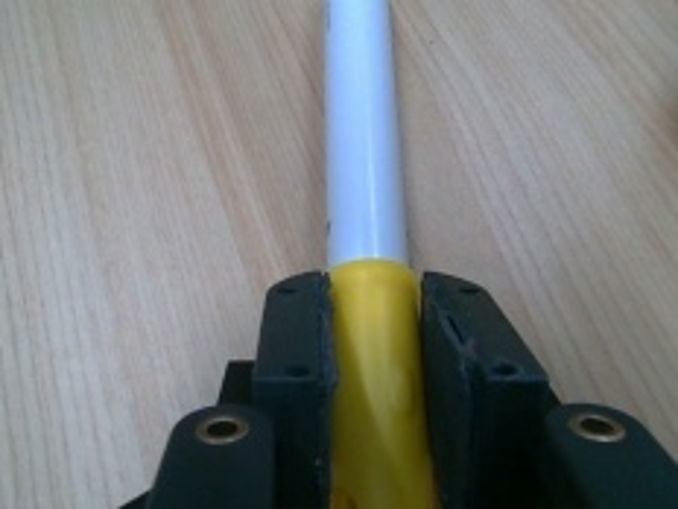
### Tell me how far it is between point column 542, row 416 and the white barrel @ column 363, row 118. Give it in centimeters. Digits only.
6.1

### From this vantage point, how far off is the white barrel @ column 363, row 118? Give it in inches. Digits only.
4.3

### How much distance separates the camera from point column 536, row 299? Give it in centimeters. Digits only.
12.1

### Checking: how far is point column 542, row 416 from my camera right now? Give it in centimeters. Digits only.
6.8

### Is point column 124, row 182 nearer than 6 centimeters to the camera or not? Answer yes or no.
No

